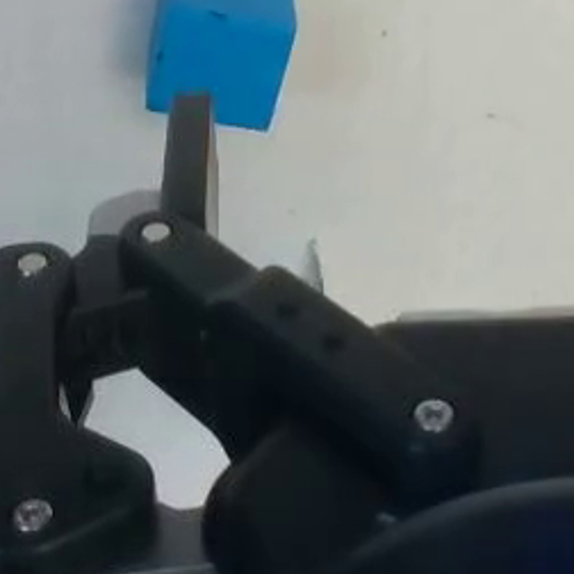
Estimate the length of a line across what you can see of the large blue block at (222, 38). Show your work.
True size ~ 5.1 cm
Endpoints: (156, 25), (290, 52)
Size in the image = sqrt((290 - 156)**2 + (52 - 25)**2) = 137 px
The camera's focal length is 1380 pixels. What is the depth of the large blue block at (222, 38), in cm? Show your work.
Depth = focal length * true size / size in the image = 1380 * 5.1 / 137 = 51.4 cm
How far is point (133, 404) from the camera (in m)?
0.708
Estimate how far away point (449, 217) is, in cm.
63.3
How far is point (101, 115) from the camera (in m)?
0.596
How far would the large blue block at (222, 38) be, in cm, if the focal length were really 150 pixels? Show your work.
Depth = focal length * true size / size in the image = 150 * 5.1 / 137 = 5.6 cm
